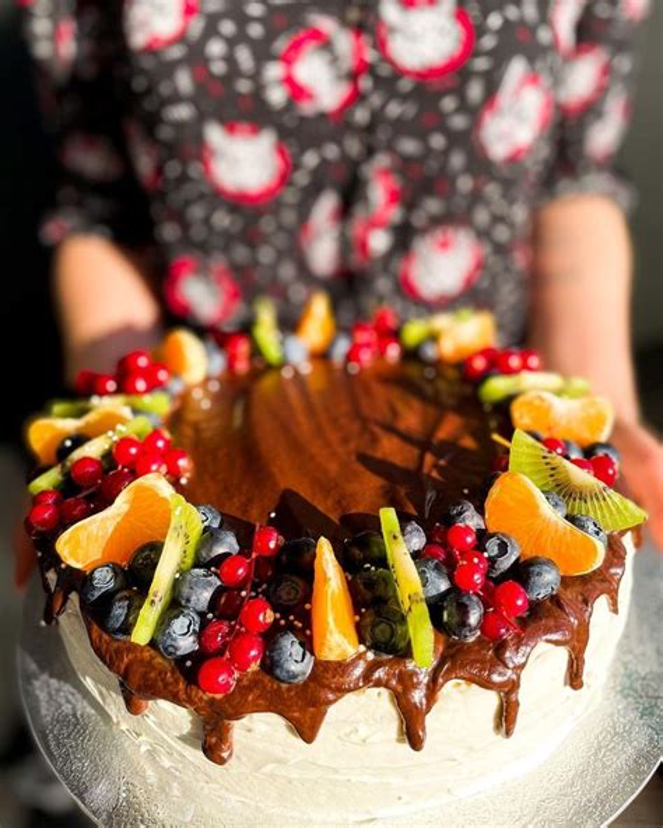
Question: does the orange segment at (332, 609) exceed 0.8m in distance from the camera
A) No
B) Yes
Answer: A

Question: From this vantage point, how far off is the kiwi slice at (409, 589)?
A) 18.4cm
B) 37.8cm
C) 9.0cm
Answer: B

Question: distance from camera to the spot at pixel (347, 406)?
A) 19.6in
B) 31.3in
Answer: A

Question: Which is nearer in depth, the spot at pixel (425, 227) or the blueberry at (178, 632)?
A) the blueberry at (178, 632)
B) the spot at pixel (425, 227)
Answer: A

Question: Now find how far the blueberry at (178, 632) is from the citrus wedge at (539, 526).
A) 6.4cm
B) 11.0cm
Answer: B

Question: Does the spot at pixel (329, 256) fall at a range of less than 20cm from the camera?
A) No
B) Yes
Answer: A

